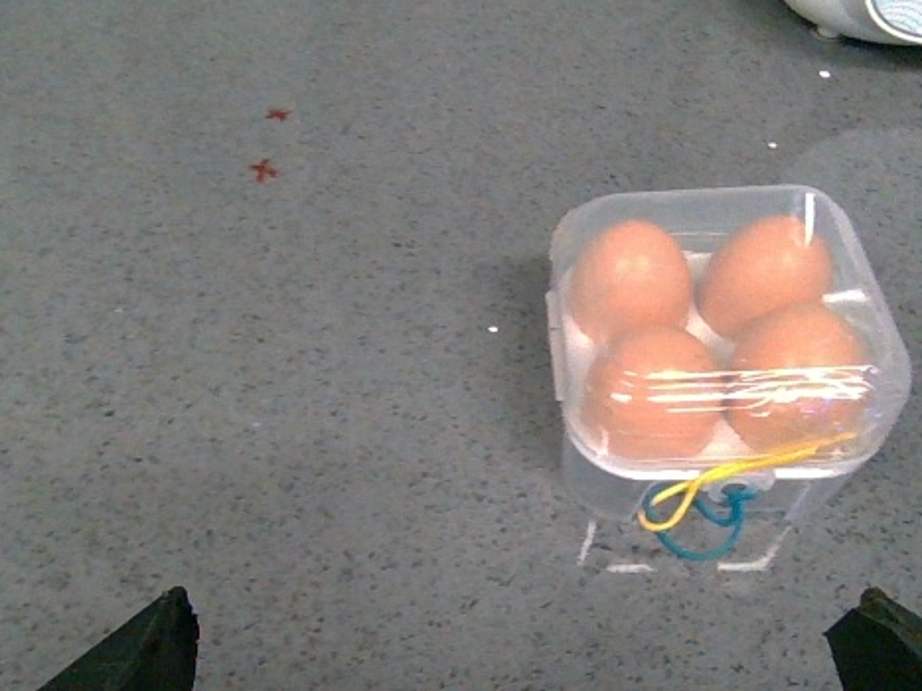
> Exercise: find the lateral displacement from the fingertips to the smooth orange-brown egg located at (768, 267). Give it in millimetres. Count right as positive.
+98
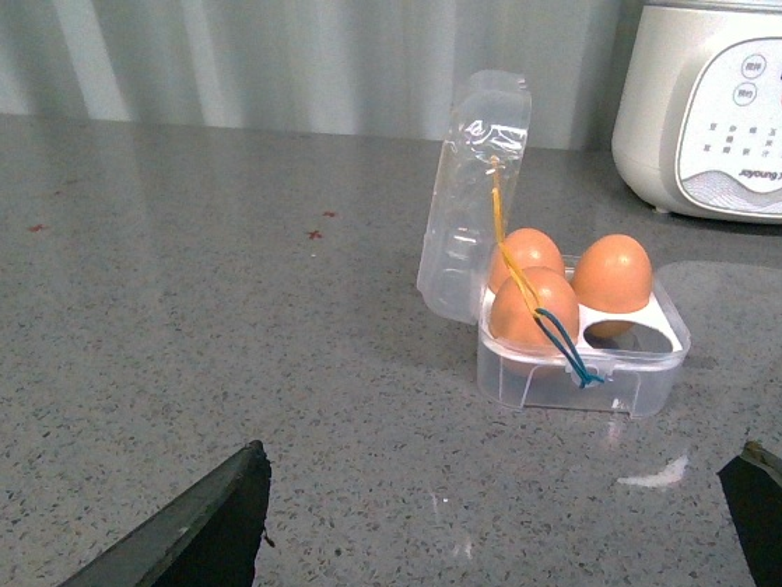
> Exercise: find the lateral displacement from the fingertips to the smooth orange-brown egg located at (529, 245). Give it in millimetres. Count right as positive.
+34
